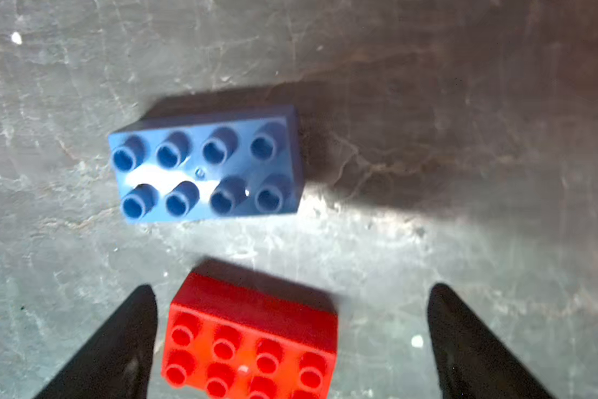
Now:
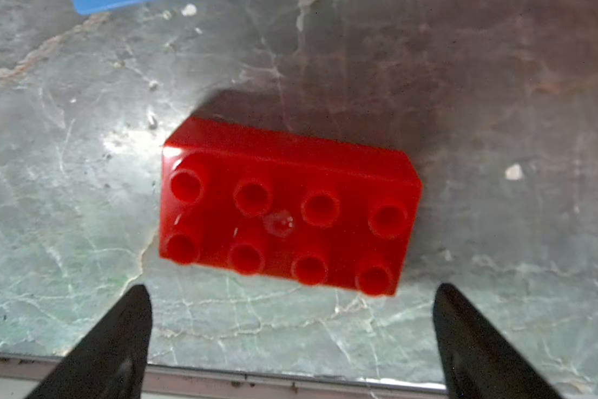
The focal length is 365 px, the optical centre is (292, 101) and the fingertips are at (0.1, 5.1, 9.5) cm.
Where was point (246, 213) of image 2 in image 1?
[218, 360]
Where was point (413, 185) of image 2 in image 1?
[330, 356]
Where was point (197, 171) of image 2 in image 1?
[188, 328]
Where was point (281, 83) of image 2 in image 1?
[254, 258]
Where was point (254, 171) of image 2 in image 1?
[225, 334]
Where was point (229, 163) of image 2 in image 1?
[210, 325]
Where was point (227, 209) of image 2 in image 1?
[206, 355]
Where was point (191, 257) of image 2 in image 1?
[181, 381]
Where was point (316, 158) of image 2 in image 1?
[267, 328]
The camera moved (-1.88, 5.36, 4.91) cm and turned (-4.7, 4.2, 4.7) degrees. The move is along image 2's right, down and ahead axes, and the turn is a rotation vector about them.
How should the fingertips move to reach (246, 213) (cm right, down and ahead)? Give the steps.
Same point in image 1: (218, 360)
Lens distortion: small, but non-square pixels can throw off triangulation
Depth ≈ 8.9 cm
Right of the camera ≈ -1.1 cm
Down from the camera ≈ 2.5 cm
Offset = (right, down, depth) − fingertips = (-1.1, 2.5, 8.9) − (0.1, 5.1, 9.5) = (-1.2, -2.6, -0.6) cm
Between the fingers? no
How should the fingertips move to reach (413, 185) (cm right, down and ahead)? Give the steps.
Same point in image 1: (330, 356)
Lens distortion: small, but non-square pixels can throw off triangulation
Depth ≈ 8.8 cm
Right of the camera = (x − centre x) × depth / focal length = (413 − 292) × 8.8 / 365 = 2.9 cm
Down from the camera = (y − centre y) × depth / focal length = (185 − 101) × 8.8 / 365 = 2.0 cm
Offset = (right, down, depth) − fingertips = (2.9, 2.0, 8.8) − (0.1, 5.1, 9.5) = (2.8, -3.1, -0.7) cm
Between the fingers? no
